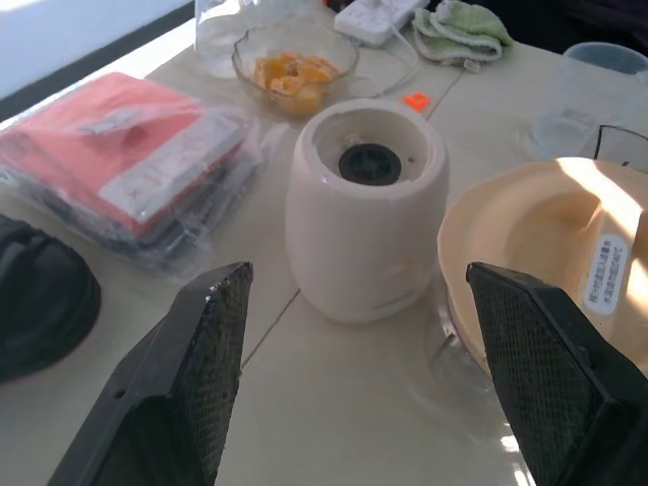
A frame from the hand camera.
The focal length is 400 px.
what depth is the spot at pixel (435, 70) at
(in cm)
around 60.3 cm
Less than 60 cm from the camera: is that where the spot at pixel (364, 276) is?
yes
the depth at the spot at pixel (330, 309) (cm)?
around 35.8 cm
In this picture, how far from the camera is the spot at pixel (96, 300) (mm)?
around 374 mm
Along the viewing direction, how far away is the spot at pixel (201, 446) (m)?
around 0.065 m
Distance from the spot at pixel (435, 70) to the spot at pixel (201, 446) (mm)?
around 641 mm
